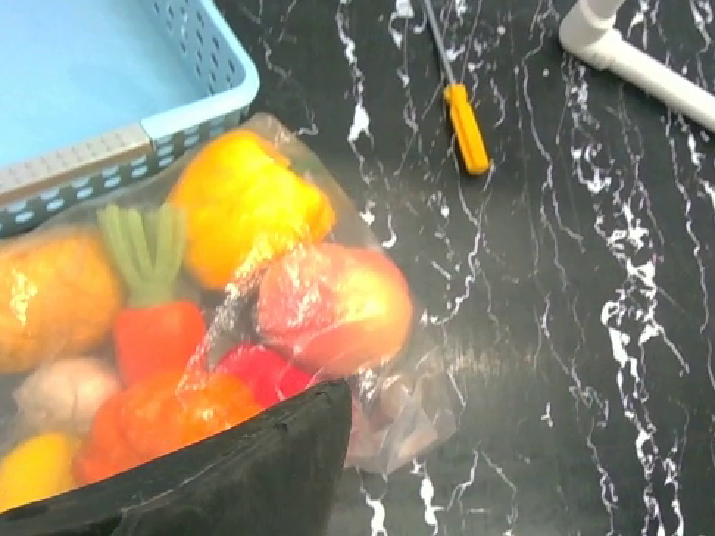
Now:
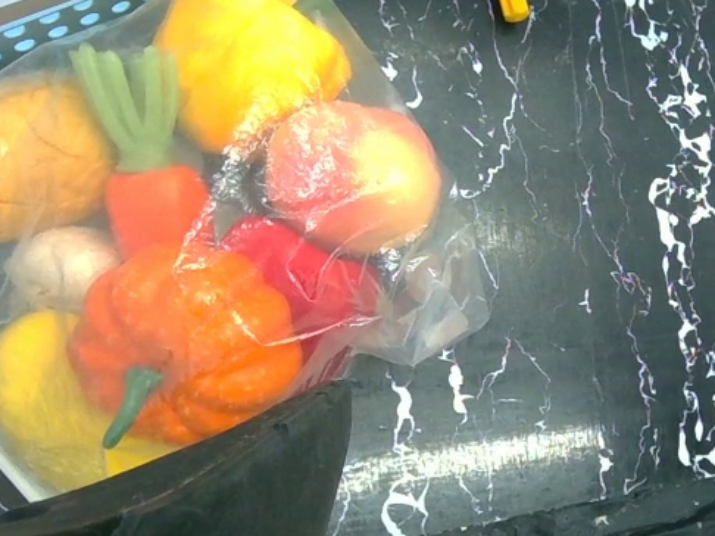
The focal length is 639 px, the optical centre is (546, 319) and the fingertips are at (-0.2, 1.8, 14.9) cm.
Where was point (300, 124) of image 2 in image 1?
[292, 264]
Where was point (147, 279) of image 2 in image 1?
[153, 399]
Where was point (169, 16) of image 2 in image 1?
[183, 179]
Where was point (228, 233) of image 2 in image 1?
[225, 358]
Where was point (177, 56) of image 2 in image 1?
[187, 211]
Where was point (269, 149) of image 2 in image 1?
[264, 286]
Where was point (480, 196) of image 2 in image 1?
[448, 322]
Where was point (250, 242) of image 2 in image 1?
[244, 365]
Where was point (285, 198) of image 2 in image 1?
[276, 326]
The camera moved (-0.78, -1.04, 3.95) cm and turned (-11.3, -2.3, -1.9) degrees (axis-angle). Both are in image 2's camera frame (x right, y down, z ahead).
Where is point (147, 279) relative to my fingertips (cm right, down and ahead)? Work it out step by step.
Match in image 1: (153, 399)
Lens distortion: small
Corrected for the turn = (153, 399) rotated by (11.3, 2.3, 1.9) degrees = (188, 260)
Disparity in x = 188 - 147 = 41 px
Pixels from centre = 188 - 546 = -358 px
Depth = (focal length * move right - pixels from centre * move ahead) / disparity = (639 * (-0.78) - (-358) * 3.95) / 41 = (-498.42 - (-1414.1)) / 41 = 915.68 / 41 = 22.3 cm
Right of the camera = (x - centre x) * depth / focal length = (147 - 546) * 22.3 / 639 = -13.9 cm
Down from the camera = (y - centre y) * depth / focal length = (279 - 319) * 22.3 / 639 = -1.4 cm
Offset = (right, down, depth) - fingertips = (-13.9, -1.4, 22.3) - (-0.2, 1.8, 14.9) = (-13.7, -3.2, 7.4) cm
Is that point where the fingertips would close? no
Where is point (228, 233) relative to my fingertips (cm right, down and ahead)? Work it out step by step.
Match in image 1: (225, 358)
Lens distortion: small
Corrected for the turn = (225, 358) rotated by (11.3, 2.3, 1.9) degrees = (255, 222)
Disparity in x = 255 - 228 = 27 px
Pixels from centre = 255 - 546 = -291 px
Depth = (focal length * move right - pixels from centre * move ahead) / disparity = (639 * (-0.78) - (-291) * 3.95) / 27 = (-498.42 - (-1149.45)) / 27 = 651.03 / 27 = 24.1 cm
Right of the camera = (x - centre x) * depth / focal length = (228 - 546) * 24.1 / 639 = -12.0 cm
Down from the camera = (y - centre y) * depth / focal length = (233 - 319) * 24.1 / 639 = -3.2 cm
Offset = (right, down, depth) - fingertips = (-12.0, -3.2, 24.1) - (-0.2, 1.8, 14.9) = (-11.8, -5.0, 9.2) cm
Is that point where the fingertips would close? no
